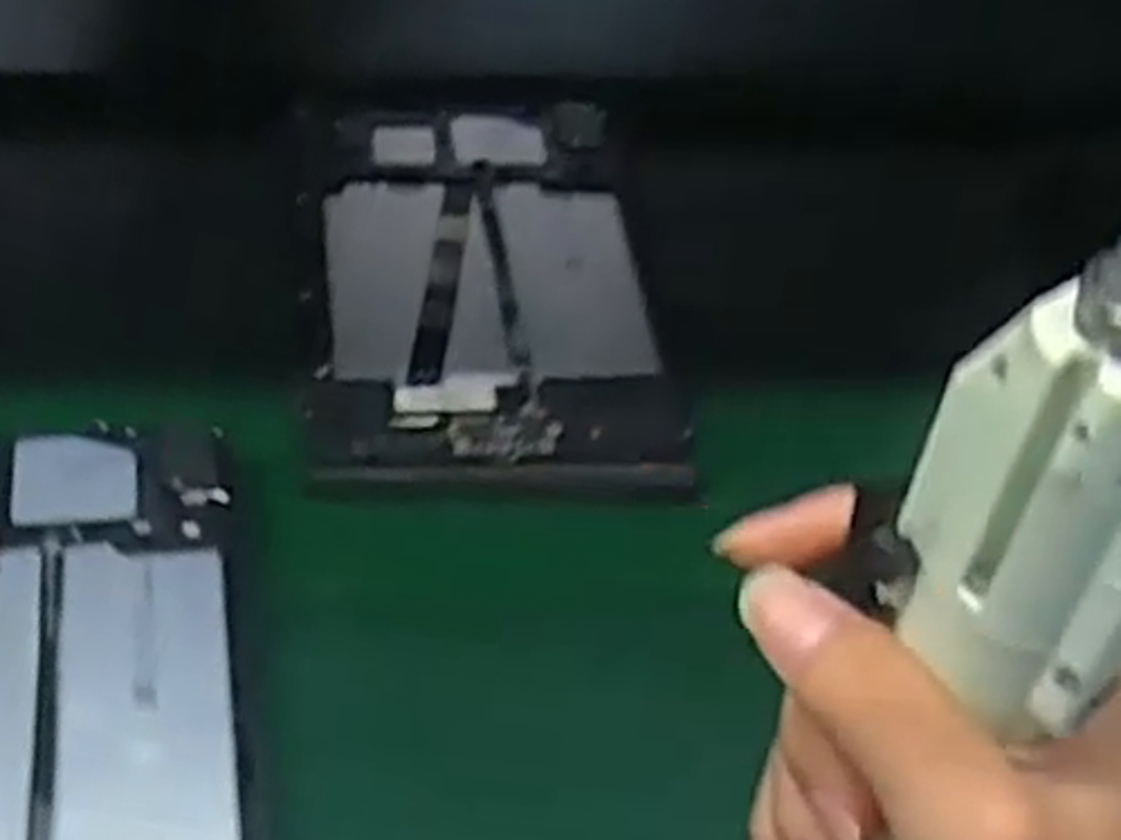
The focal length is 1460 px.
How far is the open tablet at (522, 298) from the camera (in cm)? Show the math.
Endpoints: (303, 428), (691, 428)
Real size ~ 16.6 cm
Apparent size = 691 - 303 = 388 px
Depth = focal length * real size / apparent size = 1460 * 16.6 / 388 = 62.5 cm
